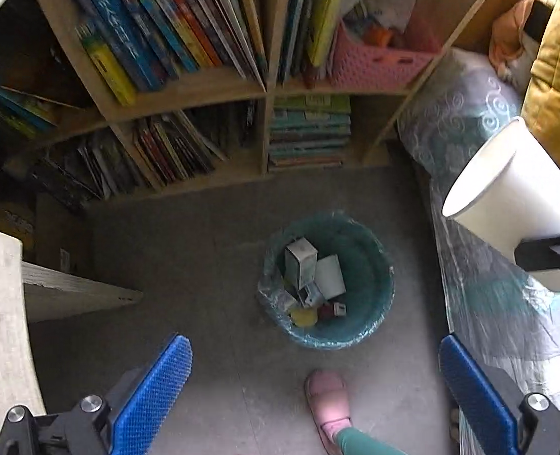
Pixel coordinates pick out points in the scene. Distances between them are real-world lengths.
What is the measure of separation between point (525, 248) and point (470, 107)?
18.99 inches

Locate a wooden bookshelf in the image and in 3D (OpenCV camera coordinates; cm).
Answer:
(212, 89), at (-12.6, -25.0, 51.7)

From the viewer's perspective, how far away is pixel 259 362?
0.73 m

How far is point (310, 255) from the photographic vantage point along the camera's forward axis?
595 millimetres

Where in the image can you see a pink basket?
[375, 65]

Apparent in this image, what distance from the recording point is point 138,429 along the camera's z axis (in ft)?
0.22

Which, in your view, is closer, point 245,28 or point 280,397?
point 245,28

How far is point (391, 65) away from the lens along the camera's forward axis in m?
0.46

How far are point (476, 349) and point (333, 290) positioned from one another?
36.5 cm

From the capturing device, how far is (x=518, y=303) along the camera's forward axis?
43.8 cm

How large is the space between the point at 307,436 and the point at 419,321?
0.44m

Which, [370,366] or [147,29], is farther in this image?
[370,366]

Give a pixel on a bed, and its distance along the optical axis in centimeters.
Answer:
[491,293], 51.1 centimeters

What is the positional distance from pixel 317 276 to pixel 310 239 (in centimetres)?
10.0

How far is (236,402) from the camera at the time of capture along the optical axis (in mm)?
692

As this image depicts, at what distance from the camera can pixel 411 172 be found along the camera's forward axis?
92.1cm

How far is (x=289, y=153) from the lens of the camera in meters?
0.77

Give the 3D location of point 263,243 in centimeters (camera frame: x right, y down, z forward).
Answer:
(-4.3, 4.2, 81.9)

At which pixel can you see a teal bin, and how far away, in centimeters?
(365,262), 61.0 centimeters

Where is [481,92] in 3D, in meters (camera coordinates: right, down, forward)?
(0.391, -0.282, 0.484)

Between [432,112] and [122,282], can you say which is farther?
[122,282]
